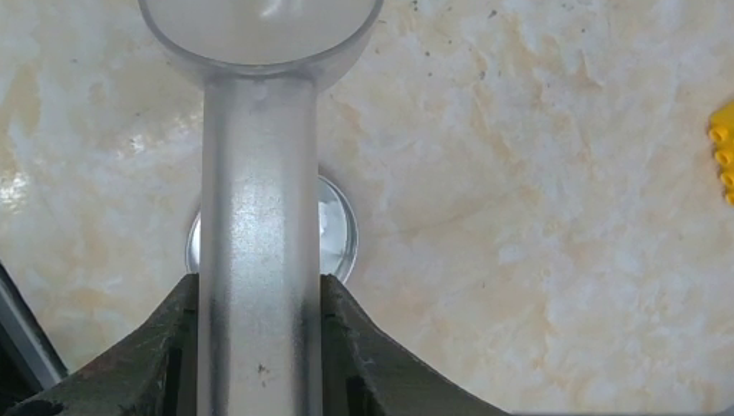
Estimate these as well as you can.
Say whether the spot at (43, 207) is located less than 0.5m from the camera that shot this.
Yes.
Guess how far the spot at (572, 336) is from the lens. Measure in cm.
In this image, the depth of the spot at (572, 336) is roughly 40.9cm.
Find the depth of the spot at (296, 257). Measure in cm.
The spot at (296, 257) sits 12.4cm from the camera.
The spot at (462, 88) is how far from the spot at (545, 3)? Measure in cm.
The real-world distance between the spot at (545, 3) and the spot at (462, 88) is approximately 5.7cm.
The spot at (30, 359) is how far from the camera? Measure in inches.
The camera is separated from the spot at (30, 359) by 11.1in.
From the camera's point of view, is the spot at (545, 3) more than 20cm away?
Yes.
